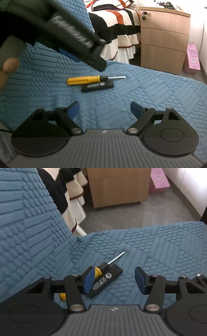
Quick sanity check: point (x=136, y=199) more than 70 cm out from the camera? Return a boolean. True
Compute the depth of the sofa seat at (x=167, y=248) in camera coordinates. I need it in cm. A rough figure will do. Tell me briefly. Roughly 27 cm.
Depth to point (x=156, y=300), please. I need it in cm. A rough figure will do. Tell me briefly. About 7 cm.
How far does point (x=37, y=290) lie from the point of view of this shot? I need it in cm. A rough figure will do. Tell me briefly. Around 8 cm.
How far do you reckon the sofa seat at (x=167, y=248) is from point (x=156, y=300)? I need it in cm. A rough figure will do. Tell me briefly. Somewhere around 23 cm.
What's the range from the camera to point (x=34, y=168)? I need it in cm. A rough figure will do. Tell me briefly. 14 cm, roughly.
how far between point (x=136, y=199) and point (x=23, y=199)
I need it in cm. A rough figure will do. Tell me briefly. Roughly 87 cm.
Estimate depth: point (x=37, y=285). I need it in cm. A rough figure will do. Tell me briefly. 9 cm or so.
